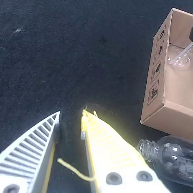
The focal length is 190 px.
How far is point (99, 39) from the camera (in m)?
0.279
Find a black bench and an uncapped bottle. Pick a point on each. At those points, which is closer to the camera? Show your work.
Black bench: pixel (16, 55), depth ~ 24.3 cm
Uncapped bottle: pixel (180, 160), depth ~ 17.1 cm
Comparison: 17.1 < 24.3
Closer to the camera: uncapped bottle
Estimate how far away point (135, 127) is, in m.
0.213
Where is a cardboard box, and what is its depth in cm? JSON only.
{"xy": [161, 84], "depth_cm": 19.6}
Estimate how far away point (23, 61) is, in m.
0.239
